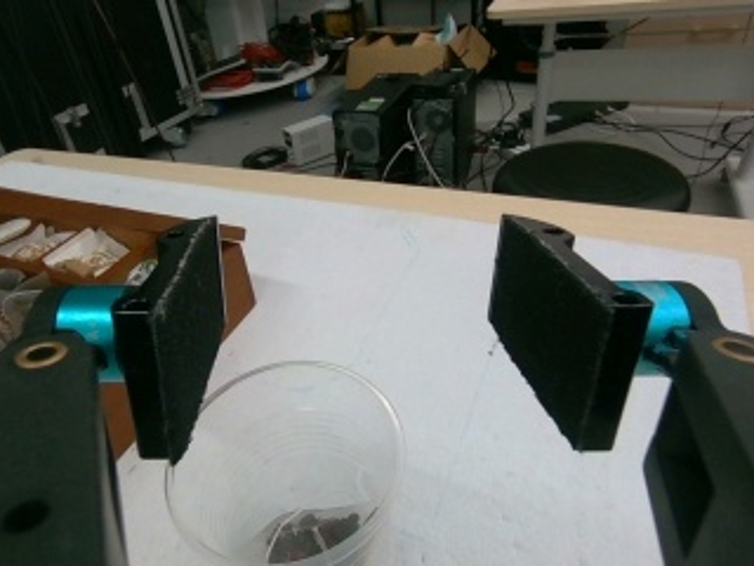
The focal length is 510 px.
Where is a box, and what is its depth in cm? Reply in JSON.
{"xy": [397, 50], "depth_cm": 234.5}
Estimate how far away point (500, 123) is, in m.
2.054
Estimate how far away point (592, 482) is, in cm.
22.1
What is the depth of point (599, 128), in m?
2.016
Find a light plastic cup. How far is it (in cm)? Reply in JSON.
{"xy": [288, 465], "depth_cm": 18.8}
